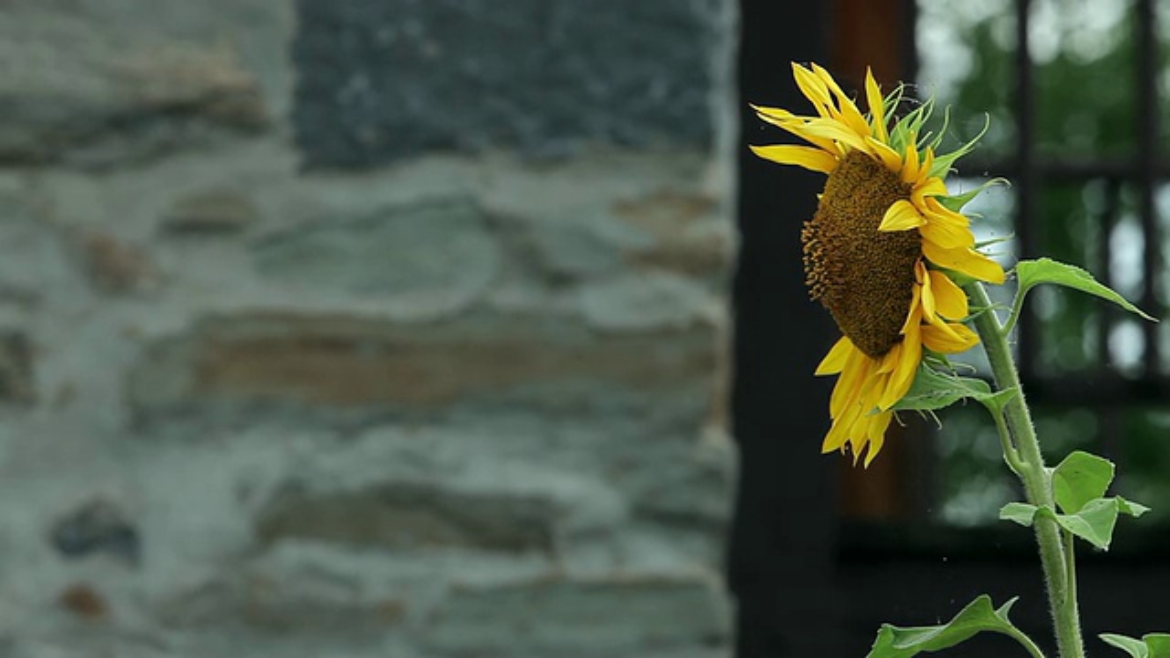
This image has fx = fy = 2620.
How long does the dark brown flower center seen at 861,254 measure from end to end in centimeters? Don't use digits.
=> Ten centimetres
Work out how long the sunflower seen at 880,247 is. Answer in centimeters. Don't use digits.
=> Nineteen centimetres
